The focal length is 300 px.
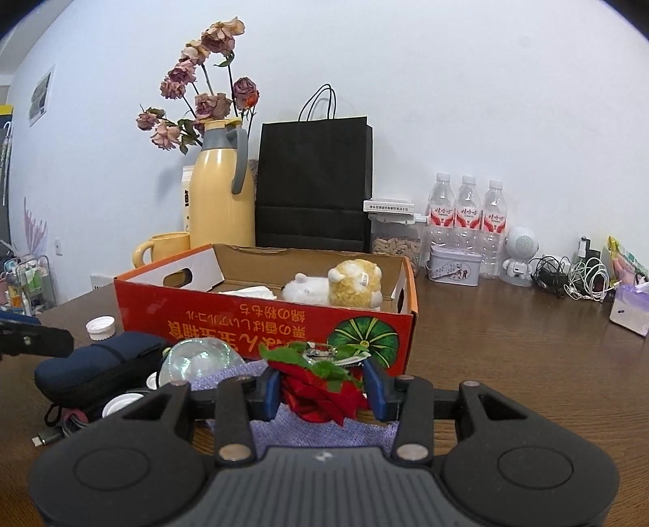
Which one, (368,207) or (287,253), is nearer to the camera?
(287,253)

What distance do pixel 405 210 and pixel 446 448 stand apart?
1.478 ft

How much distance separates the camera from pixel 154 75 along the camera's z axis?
0.73 metres

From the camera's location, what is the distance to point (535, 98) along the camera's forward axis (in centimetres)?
49.1

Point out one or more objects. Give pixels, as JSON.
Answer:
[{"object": "purple knit cloth", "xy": [321, 432]}]

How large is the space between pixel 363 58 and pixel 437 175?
0.36 meters

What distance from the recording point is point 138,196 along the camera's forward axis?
0.89 meters

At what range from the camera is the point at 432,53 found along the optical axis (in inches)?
20.94

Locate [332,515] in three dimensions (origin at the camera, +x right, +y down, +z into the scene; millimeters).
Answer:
(1, 36, 39)

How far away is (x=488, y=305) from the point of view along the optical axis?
461 millimetres

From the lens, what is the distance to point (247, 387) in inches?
3.83

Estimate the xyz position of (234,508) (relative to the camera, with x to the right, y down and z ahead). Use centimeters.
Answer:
(-1.5, 3.6, 3.9)

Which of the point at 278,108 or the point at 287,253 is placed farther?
the point at 278,108

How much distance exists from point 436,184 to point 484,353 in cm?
46.1

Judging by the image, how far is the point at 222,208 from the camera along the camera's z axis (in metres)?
0.53

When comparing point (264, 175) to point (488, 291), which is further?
point (264, 175)

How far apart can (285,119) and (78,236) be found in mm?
1145

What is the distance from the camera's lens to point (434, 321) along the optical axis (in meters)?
0.39
